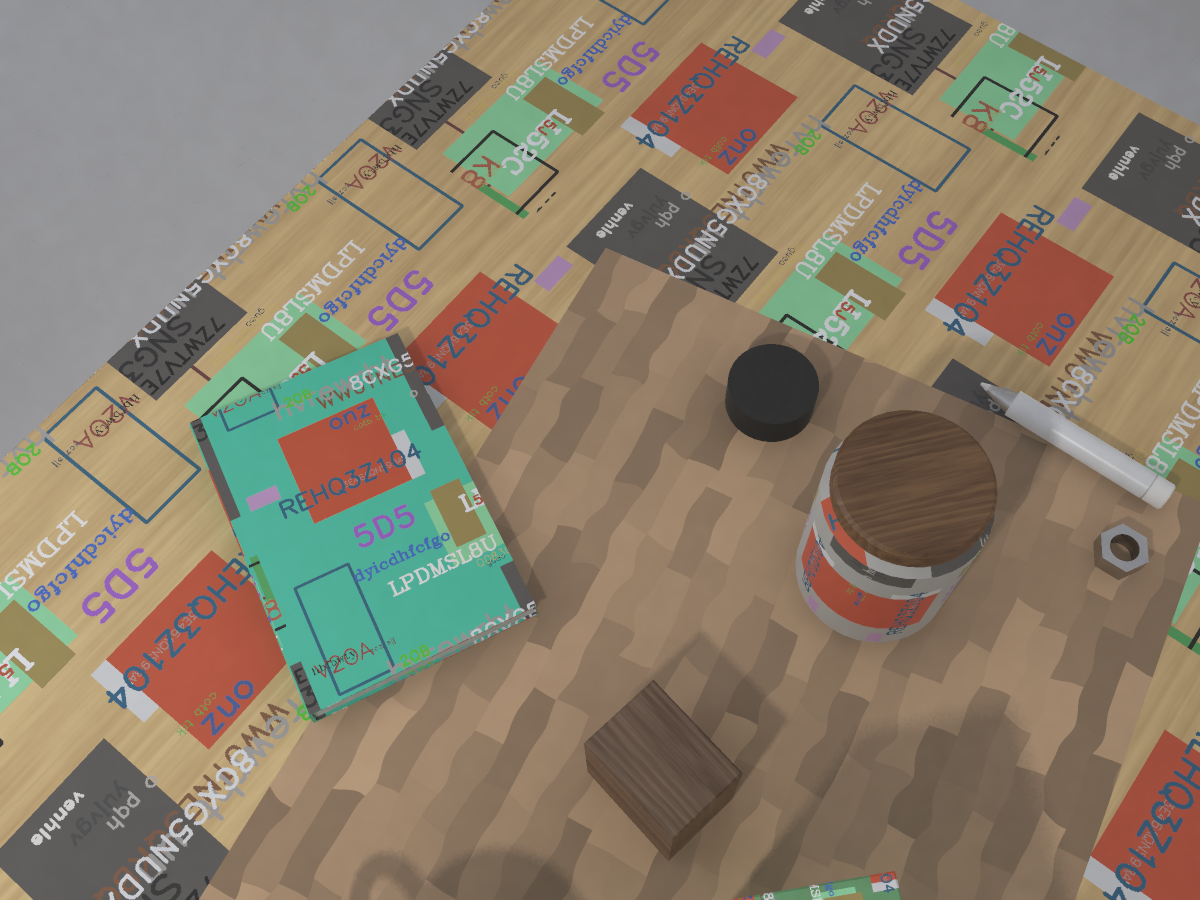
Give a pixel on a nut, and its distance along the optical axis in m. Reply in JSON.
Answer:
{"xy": [1126, 540], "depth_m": 0.731}

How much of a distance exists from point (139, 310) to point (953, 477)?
149.4 cm

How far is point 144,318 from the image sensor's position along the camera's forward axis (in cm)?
183.1

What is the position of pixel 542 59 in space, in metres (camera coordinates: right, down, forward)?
(-0.041, -0.277, 0.904)

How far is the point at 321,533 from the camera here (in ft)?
2.407

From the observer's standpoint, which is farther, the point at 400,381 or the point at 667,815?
the point at 400,381

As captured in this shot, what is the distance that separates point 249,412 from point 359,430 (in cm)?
6.9

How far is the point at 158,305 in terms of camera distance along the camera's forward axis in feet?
6.038

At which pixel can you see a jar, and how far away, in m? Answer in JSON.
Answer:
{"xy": [895, 524], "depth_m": 0.607}

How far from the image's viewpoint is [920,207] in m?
0.843

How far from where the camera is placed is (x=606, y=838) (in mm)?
672

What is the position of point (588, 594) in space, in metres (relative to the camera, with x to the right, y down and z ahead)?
(-0.007, 0.083, 0.731)

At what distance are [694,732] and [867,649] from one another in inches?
5.46

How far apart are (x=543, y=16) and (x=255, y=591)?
18.28 inches

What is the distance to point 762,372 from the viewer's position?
2.504 feet

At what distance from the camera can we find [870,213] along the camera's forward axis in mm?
842

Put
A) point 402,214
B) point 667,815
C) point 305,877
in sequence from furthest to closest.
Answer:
point 402,214 > point 305,877 > point 667,815

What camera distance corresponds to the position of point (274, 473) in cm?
75.1

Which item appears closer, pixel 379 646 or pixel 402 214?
pixel 379 646
